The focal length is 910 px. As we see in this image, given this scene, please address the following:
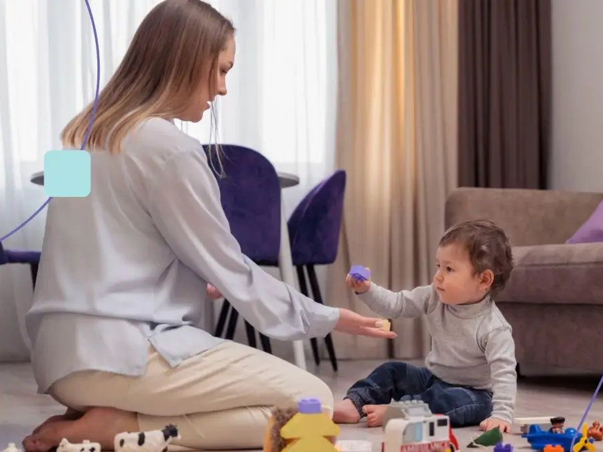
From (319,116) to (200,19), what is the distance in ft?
8.12

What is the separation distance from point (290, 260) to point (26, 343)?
1.49 meters

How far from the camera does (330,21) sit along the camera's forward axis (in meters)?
4.19

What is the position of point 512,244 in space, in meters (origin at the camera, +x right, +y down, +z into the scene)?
(0.71, 0.06, 3.04)

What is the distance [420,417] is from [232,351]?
0.48 metres

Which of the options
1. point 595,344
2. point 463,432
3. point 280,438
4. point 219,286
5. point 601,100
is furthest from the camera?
point 601,100

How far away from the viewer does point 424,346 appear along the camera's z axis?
13.6 ft

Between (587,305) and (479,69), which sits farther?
(479,69)

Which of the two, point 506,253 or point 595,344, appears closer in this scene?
point 506,253

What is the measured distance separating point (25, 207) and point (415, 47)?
6.17ft

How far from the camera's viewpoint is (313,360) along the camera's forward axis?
151 inches

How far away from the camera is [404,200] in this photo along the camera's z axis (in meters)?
4.15

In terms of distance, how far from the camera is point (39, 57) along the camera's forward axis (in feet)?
13.1

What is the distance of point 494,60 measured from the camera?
4199 millimetres

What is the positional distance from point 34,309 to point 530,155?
3.06m

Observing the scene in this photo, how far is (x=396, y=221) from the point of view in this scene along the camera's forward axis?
414 cm

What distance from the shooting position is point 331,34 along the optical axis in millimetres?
4189

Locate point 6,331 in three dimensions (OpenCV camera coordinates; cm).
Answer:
(-126, 45, 393)

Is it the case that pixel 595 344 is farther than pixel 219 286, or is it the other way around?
pixel 595 344

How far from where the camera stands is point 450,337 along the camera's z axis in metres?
2.07

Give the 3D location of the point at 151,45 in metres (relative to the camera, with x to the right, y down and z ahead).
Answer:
(-0.28, -0.34, 1.73)

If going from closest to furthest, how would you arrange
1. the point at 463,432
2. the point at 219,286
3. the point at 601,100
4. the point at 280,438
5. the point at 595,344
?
the point at 280,438, the point at 219,286, the point at 463,432, the point at 595,344, the point at 601,100

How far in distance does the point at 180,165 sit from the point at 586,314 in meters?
1.45
